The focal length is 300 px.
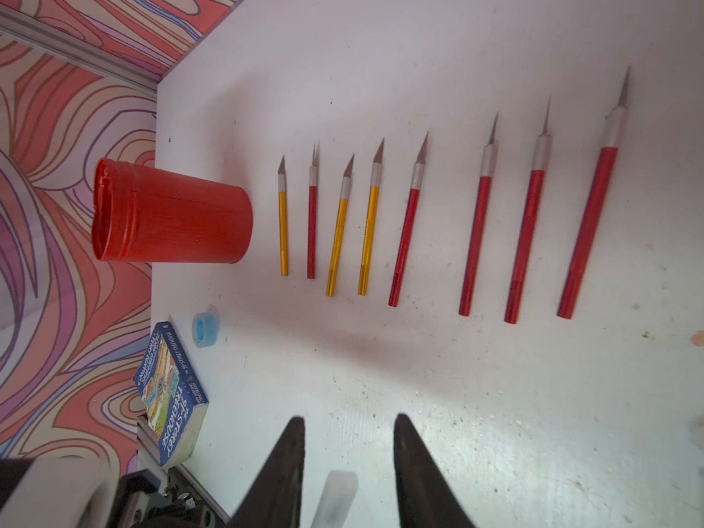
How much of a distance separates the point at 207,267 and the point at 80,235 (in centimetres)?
35.2

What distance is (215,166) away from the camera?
0.47m

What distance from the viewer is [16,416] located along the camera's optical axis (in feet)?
1.79

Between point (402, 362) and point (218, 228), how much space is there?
26.7cm

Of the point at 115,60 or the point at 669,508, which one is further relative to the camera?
the point at 115,60

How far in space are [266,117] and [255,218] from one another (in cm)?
12.4

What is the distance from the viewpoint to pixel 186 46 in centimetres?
58.3

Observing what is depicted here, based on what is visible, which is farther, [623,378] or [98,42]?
[98,42]

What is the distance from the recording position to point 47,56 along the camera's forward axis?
22.32 inches

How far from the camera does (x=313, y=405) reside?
327 mm

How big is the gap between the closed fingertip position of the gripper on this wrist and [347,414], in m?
0.22

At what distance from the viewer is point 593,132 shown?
0.18 metres

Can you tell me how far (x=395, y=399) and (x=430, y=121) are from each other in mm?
225

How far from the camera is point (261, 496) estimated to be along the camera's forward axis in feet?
0.21

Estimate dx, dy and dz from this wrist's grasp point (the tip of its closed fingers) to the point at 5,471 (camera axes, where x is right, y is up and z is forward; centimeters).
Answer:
(-11.2, -1.2, -0.1)

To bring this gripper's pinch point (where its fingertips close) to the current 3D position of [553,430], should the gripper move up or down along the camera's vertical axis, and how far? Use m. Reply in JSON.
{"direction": "down", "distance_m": 0.049}

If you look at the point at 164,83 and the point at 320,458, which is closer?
the point at 320,458

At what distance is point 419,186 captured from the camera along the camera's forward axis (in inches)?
9.76

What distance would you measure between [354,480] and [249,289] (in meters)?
0.25

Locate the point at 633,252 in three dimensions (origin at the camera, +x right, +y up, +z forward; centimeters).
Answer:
(15.9, 0.6, 16.8)

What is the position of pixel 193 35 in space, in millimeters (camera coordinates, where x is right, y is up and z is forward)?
(-298, 401, 552)

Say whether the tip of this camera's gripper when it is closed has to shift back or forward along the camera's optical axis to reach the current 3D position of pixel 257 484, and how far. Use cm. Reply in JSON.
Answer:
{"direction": "back", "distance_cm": 2.8}

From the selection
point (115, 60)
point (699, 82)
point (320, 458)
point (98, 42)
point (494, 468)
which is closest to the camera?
point (699, 82)

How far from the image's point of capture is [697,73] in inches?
6.04

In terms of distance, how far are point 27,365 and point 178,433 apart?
0.35 m

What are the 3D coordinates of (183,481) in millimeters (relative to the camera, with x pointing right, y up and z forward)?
(-291, -350, 510)

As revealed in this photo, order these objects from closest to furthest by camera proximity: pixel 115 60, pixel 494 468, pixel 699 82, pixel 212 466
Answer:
pixel 699 82, pixel 494 468, pixel 212 466, pixel 115 60
